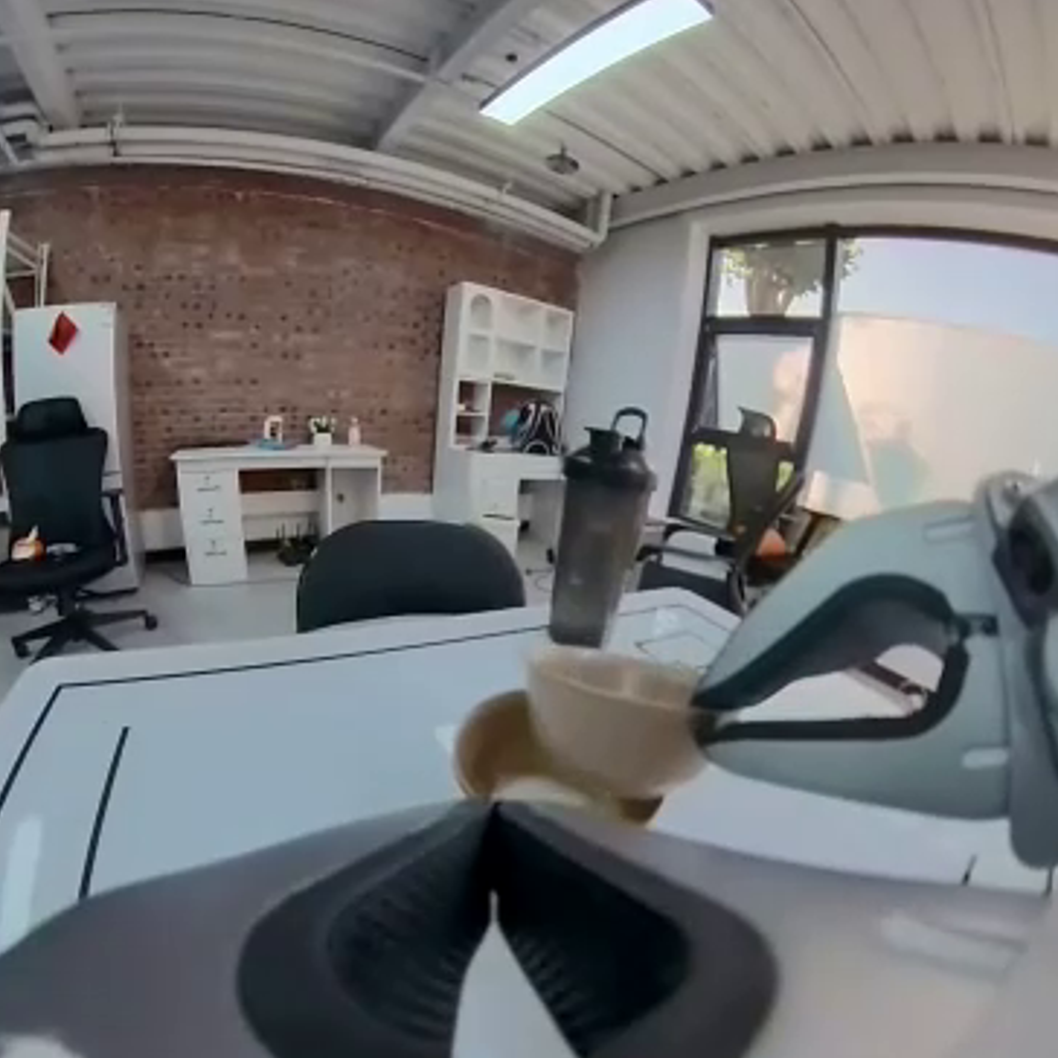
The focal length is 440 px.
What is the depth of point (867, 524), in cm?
11.7
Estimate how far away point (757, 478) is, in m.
2.15
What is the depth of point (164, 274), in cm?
196.9
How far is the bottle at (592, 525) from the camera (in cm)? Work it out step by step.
Physical size ≈ 7.4 cm
Edges: (561, 522), (640, 530)
Size in pixels = √((640 − 561)² + (530 − 522)²) = 79 px
Depth = focal length × physical size ÷ size in pixels = 440 × 7.4 ÷ 79 = 41.2 cm
